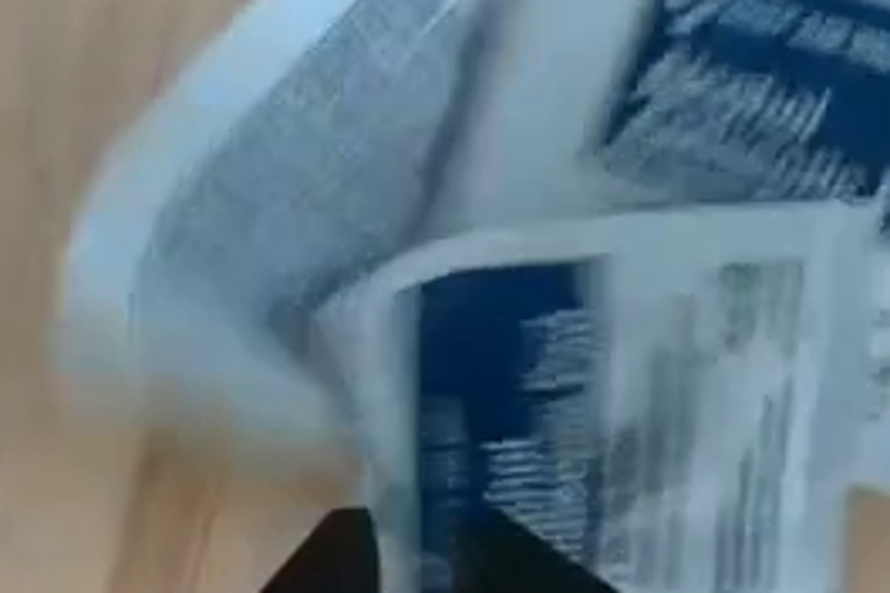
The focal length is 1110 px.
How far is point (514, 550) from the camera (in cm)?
9.4
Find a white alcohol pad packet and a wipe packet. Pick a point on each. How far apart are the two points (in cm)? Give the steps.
White alcohol pad packet: pixel (780, 38), depth ≈ 9.7 cm
Wipe packet: pixel (598, 368), depth ≈ 10.4 cm
Gap in the image plane ≈ 3.2 cm
Depth gap = 10.4 - 9.7 = 0.7 cm
Straight-line distance = sqrt(gap in the image plane^2 + depth gap^2) = sqrt(3.2^2 + 0.7^2) = 3.3 cm
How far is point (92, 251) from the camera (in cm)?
11.3
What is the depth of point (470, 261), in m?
0.103
